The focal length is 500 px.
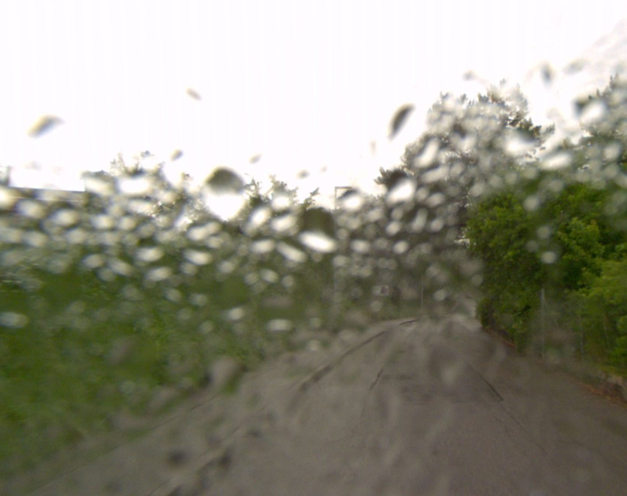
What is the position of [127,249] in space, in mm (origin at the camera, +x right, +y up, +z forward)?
(-3654, -101, 11057)

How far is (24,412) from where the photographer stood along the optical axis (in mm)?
5419

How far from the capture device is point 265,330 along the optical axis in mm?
14495

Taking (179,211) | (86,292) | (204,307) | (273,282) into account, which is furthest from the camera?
(179,211)

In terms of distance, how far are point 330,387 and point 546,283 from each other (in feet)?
21.8

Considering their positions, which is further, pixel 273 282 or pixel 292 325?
pixel 273 282

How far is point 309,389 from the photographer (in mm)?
8654

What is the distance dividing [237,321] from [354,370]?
346 centimetres

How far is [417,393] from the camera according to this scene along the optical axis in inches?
332

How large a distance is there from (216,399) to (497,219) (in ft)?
24.5

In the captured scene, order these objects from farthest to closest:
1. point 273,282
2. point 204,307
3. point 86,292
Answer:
point 273,282, point 204,307, point 86,292

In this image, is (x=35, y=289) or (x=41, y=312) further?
(x=35, y=289)

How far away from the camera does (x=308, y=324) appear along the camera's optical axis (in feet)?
58.2

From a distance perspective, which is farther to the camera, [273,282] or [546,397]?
[273,282]

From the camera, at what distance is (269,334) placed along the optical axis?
13443 mm

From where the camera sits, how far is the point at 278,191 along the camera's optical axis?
30.1 metres

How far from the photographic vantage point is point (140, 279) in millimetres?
11817

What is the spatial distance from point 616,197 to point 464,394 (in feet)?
20.8

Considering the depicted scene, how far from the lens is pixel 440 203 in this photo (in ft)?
60.4

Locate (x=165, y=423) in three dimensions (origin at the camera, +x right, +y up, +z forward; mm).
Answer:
(-1810, -2228, 6484)

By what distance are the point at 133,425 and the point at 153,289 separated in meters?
6.20

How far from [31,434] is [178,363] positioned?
10.0 ft

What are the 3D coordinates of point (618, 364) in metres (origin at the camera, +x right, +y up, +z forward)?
(4.44, -1.67, 6.43)
